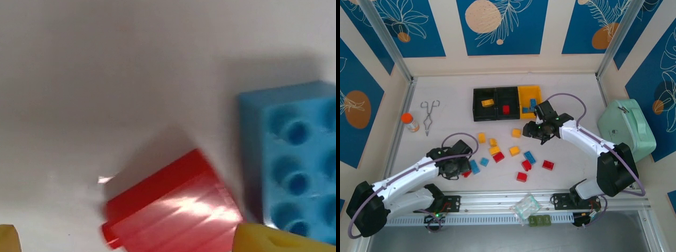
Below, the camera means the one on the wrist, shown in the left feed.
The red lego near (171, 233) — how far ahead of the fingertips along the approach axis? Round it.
0.02 m.
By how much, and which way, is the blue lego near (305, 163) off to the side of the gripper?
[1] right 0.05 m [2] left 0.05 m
1
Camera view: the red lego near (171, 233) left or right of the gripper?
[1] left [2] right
2
